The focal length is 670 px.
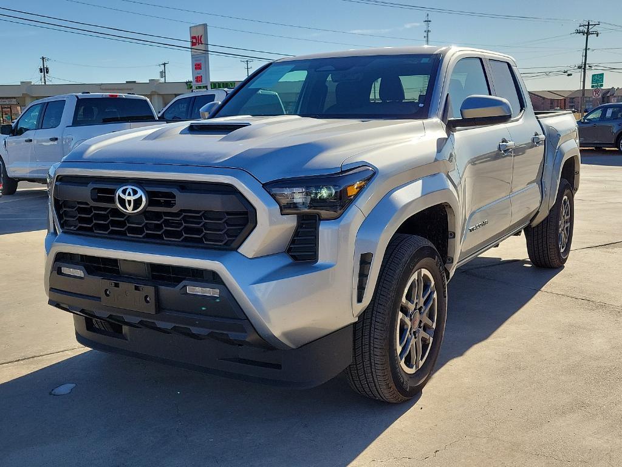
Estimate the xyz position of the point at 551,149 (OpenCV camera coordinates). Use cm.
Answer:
(204, -71, 567)

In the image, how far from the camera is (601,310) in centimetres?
499

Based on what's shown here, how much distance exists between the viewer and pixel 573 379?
371 cm

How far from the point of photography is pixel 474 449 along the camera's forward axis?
2953 millimetres

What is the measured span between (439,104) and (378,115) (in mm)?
373

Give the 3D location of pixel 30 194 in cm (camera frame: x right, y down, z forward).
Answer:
(-583, -80, 1384)

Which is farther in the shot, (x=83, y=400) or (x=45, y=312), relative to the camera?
(x=45, y=312)

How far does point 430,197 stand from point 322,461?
141 centimetres

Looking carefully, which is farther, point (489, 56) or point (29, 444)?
point (489, 56)

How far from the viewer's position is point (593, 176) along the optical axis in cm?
1599

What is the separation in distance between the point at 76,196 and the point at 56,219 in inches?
8.6

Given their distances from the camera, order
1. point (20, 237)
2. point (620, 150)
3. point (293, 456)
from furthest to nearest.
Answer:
point (620, 150), point (20, 237), point (293, 456)

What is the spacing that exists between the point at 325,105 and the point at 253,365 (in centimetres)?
207

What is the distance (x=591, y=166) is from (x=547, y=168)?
14625 mm

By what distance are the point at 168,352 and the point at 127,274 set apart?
428mm

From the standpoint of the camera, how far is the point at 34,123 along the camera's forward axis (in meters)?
12.7

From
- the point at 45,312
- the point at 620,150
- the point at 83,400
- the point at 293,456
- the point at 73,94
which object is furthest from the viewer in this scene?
the point at 620,150

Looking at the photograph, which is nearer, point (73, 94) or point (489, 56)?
point (489, 56)

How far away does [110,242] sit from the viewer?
3.06m

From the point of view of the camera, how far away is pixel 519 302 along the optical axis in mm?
5246

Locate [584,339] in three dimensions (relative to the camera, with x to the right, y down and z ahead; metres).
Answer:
(1.79, 0.69, 4.38)

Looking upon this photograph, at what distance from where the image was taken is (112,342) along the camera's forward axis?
334cm

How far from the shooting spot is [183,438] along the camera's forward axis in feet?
10.1
